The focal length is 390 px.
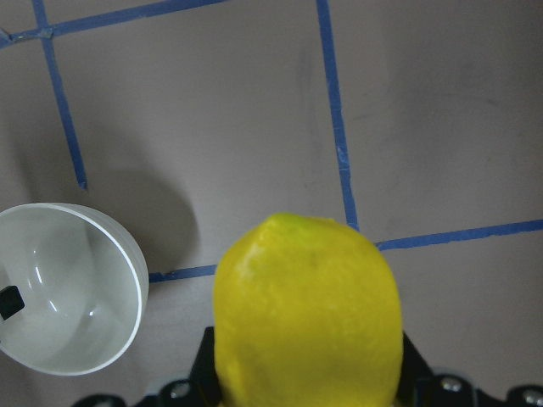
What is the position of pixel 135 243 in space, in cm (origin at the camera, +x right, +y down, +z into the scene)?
(-12.4, 3.6, 35.5)

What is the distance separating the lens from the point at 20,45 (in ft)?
1.150

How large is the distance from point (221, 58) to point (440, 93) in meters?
0.191

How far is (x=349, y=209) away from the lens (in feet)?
1.189

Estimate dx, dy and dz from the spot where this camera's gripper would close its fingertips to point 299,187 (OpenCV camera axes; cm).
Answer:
(1.2, -7.2, 20.1)

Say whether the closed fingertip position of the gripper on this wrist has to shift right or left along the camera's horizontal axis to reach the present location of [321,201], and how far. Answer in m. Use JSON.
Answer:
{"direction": "right", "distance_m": 0.033}

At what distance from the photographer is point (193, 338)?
1.319 ft

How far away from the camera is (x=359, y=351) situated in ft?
0.381

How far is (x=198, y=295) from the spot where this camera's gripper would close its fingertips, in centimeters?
24.8

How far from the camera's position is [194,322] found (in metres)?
0.398

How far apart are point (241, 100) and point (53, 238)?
0.757ft

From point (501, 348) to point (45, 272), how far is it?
0.454m

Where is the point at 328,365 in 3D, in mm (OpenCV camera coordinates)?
(16, 47, 115)

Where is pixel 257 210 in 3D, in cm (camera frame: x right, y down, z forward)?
(-1.5, 0.7, 36.9)

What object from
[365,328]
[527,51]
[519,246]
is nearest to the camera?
[365,328]

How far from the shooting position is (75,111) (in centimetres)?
36.0

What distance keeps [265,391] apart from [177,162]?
27.9 centimetres

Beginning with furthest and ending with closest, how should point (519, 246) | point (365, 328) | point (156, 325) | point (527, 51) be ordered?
point (156, 325), point (519, 246), point (527, 51), point (365, 328)

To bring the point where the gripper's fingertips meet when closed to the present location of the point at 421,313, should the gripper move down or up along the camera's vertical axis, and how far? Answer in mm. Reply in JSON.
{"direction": "down", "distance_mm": 48}

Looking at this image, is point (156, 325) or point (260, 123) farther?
point (156, 325)

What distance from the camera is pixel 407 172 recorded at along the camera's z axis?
1.155 ft

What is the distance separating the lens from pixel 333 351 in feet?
0.376

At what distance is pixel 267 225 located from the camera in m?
0.128

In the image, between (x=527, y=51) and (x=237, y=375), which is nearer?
(x=237, y=375)

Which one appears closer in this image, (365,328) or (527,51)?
(365,328)

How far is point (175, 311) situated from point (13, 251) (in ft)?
0.517

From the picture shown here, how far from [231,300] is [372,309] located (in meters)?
0.042
